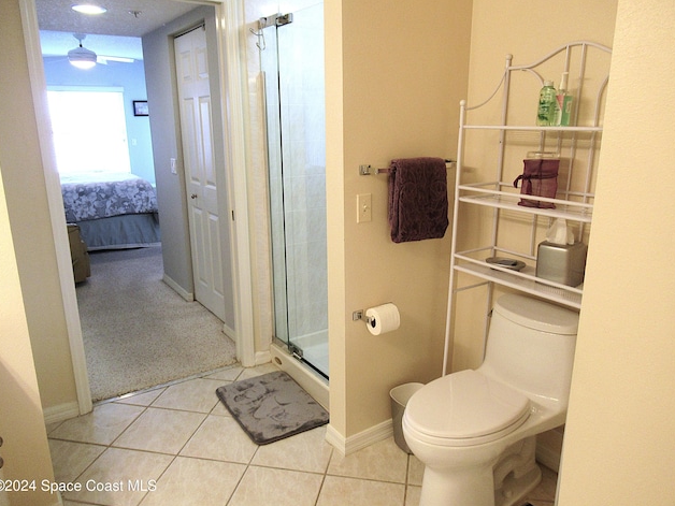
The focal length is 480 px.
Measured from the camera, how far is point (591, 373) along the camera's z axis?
1.06m

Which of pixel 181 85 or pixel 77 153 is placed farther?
pixel 77 153

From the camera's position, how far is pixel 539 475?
2054 millimetres

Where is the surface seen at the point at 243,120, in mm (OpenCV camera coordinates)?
(-539, -758, 2774)

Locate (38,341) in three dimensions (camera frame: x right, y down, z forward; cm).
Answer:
(-149, 44, 241)

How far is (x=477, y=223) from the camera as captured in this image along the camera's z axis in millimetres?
2302

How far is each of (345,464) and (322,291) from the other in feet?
2.99

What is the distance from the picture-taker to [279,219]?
2913 millimetres

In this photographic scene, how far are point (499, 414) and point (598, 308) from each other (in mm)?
824

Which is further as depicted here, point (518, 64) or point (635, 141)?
point (518, 64)

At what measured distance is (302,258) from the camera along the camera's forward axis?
9.40 ft

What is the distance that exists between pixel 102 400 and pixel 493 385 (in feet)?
6.96

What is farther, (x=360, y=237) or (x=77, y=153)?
(x=77, y=153)

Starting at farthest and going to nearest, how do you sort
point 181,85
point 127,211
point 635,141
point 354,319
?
point 127,211 > point 181,85 > point 354,319 > point 635,141

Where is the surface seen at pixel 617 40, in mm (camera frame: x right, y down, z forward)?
(541, -411, 935)

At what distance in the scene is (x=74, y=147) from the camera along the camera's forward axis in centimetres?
809

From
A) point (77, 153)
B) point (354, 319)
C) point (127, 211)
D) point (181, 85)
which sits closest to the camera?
point (354, 319)

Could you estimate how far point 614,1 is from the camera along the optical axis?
5.42ft

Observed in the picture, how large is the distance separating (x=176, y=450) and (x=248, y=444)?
34 cm

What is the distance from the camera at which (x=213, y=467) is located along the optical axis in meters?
2.17

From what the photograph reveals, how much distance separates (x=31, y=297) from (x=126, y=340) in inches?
46.8

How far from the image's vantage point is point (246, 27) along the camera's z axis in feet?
8.77

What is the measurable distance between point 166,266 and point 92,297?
69 centimetres
